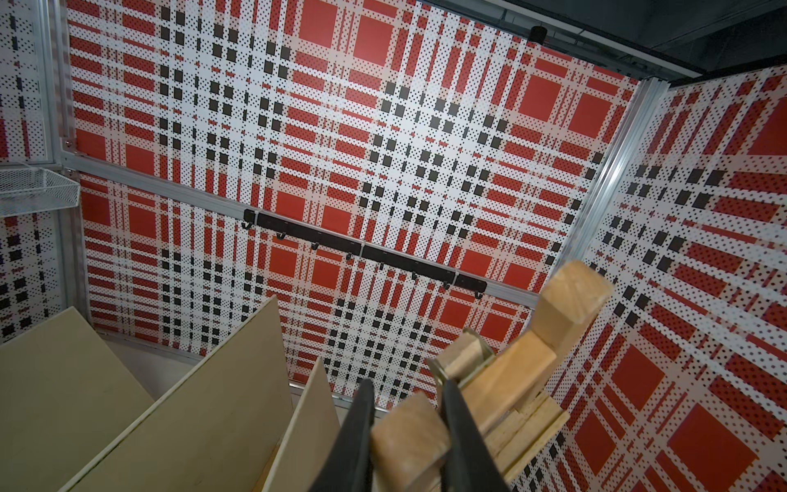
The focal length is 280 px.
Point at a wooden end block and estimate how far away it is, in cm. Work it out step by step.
Location: (411, 441)
Edge pixels: (375, 471), (444, 424)
Size in pixels = sqrt((444 - 375)^2 + (471 - 424)^2) = 83 px
Real size: about 1.9 cm
Depth = focal length * real size / size in pixels = 280 * 1.9 / 83 = 6.4 cm
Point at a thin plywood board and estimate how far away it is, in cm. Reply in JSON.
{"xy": [200, 443], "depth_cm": 39.5}
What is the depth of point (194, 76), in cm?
59.1
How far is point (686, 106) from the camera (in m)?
0.488
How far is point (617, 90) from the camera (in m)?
0.574
